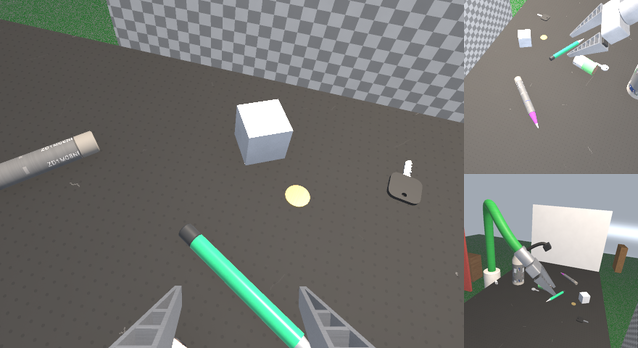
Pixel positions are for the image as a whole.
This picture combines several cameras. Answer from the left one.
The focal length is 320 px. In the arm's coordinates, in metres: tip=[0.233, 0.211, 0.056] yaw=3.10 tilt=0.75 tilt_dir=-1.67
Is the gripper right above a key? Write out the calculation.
Key: at (404, 186)
Where the gripper would land if it went straight down: (237, 306)
Offset right in the image ≈ 0.135 m
Offset up in the image ≈ 0.094 m
Image right, in the arm's axes = (cos(yaw), sin(yaw)) = (cos(3.10), sin(3.10)) = (-0.999, 0.042)
Image up, in the arm's axes = (-sin(yaw), cos(yaw)) = (-0.042, -0.999)
Move = offset right × image right + offset up × image up = 0.135 × (-0.999, 0.042) + 0.094 × (-0.042, -0.999) = (-0.139, -0.088) m
Target = tip + move = (0.233, 0.211) + (-0.139, -0.088) = (0.094, 0.123) m
Distance to move = √((-0.139)² + (-0.088)²) = 0.165 m
Lined up (within 0.02 m)? 0.165 ≥ 0.02, so no
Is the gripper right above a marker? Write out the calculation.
Marker: at (244, 288)
Where the gripper would land if it went straight down: (237, 306)
Offset right in the image ≈ 0.004 m
Offset up in the image ≈ 0.008 m
Image right, in the arm's axes = (cos(yaw), sin(yaw)) = (cos(3.10), sin(3.10)) = (-0.999, 0.042)
Image up, in the arm's axes = (-sin(yaw), cos(yaw)) = (-0.042, -0.999)
Move = offset right × image right + offset up × image up = 0.004 × (-0.999, 0.042) + 0.008 × (-0.042, -0.999) = (-0.004, -0.008) m
Target = tip + move = (0.233, 0.211) + (-0.004, -0.008) = (0.229, 0.203) m
Distance to move = √((-0.004)² + (-0.008)²) = 0.009 m
Lined up (within 0.02 m)? 0.009 < 0.02, so yes
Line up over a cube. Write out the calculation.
Cube: at (262, 131)
Where the gripper would land if it went straight down: (237, 306)
Offset right in the image ≈ 0.017 m
Offset up in the image ≈ 0.118 m
Image right, in the arm's axes = (cos(yaw), sin(yaw)) = (cos(3.10), sin(3.10)) = (-0.999, 0.042)
Image up, in the arm's axes = (-sin(yaw), cos(yaw)) = (-0.042, -0.999)
Move = offset right × image right + offset up × image up = 0.017 × (-0.999, 0.042) + 0.118 × (-0.042, -0.999) = (-0.022, -0.117) m
Target = tip + move = (0.233, 0.211) + (-0.022, -0.117) = (0.211, 0.094) m
Distance to move = √((-0.022)² + (-0.117)²) = 0.119 m
Already lined up (within 0.02 m)? 0.119 ≥ 0.02, so no
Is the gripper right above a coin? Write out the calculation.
Coin: at (297, 196)
Where the gripper would land if it went straight down: (237, 306)
Offset right in the image ≈ 0.047 m
Offset up in the image ≈ 0.082 m
Image right, in the arm's axes = (cos(yaw), sin(yaw)) = (cos(3.10), sin(3.10)) = (-0.999, 0.042)
Image up, in the arm's axes = (-sin(yaw), cos(yaw)) = (-0.042, -0.999)
Move = offset right × image right + offset up × image up = 0.047 × (-0.999, 0.042) + 0.082 × (-0.042, -0.999) = (-0.050, -0.080) m
Target = tip + move = (0.233, 0.211) + (-0.050, -0.080) = (0.183, 0.131) m
Distance to move = √((-0.050)² + (-0.080)²) = 0.094 m
Lined up (within 0.02 m)? 0.094 ≥ 0.02, so no
